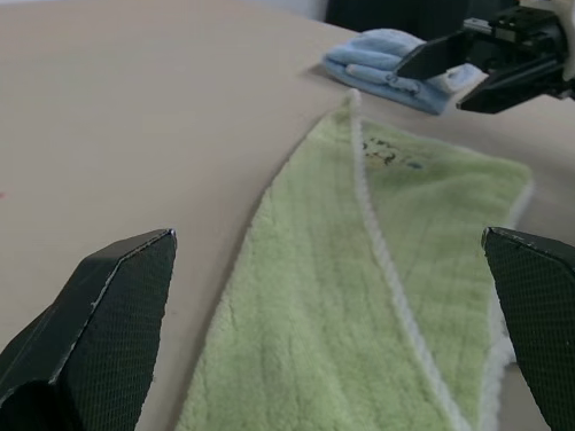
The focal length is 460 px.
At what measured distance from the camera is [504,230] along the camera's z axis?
3.86 inches

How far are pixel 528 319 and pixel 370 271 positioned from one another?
13.3 cm

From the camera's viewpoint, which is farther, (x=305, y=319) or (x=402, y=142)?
(x=402, y=142)

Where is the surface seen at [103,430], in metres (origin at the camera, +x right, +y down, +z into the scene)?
(-0.027, 0.032, 0.067)

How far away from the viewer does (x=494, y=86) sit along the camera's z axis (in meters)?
0.293

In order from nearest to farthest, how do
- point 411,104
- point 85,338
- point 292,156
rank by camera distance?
1. point 85,338
2. point 292,156
3. point 411,104

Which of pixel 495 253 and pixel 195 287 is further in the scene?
pixel 195 287

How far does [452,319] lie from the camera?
19.7cm

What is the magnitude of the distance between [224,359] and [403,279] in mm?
95

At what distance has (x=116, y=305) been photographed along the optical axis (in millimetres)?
72

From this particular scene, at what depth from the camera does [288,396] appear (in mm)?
157

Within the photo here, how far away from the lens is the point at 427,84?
1.369 ft

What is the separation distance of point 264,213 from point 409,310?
0.086 metres

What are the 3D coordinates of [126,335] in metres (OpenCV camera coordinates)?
(-0.026, 0.020, 0.075)

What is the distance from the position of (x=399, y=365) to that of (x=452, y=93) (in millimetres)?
333

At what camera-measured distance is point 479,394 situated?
169 mm

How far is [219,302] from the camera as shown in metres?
0.186

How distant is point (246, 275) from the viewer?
0.649 ft

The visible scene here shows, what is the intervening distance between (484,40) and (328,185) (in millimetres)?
182

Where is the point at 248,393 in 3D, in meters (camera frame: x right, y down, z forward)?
(-0.013, 0.061, 0.155)

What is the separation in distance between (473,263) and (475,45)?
208 mm

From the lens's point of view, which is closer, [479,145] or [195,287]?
[195,287]

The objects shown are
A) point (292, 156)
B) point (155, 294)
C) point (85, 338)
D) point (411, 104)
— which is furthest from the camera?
point (411, 104)
